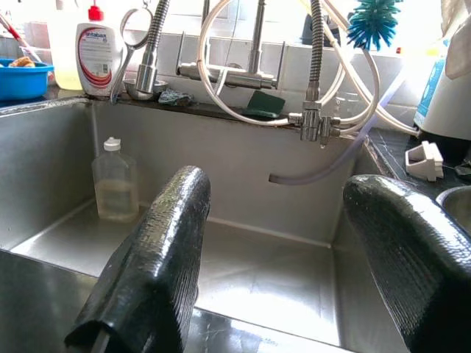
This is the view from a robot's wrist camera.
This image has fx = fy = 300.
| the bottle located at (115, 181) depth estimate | 57 cm. |
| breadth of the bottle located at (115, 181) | 8 cm. |
